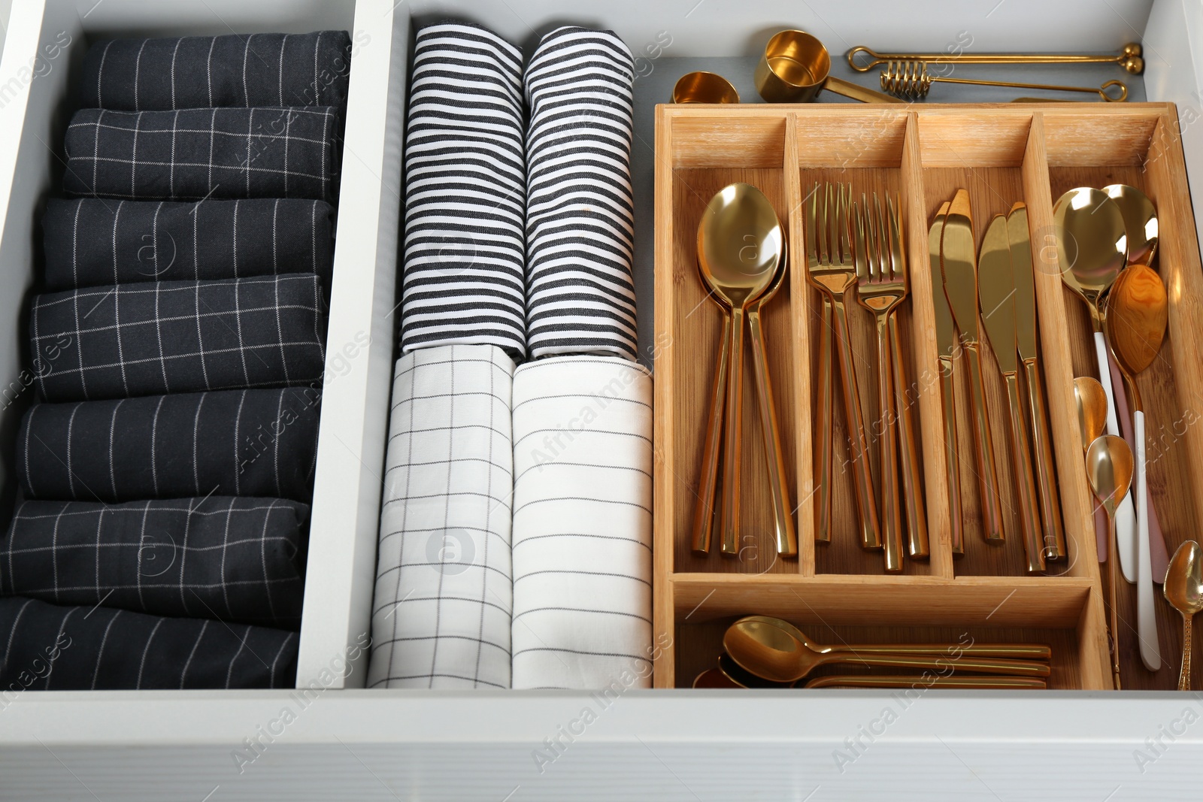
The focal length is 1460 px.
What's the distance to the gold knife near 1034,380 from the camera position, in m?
0.765 m
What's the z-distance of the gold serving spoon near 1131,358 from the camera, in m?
0.769 m
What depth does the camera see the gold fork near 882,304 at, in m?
0.783 m
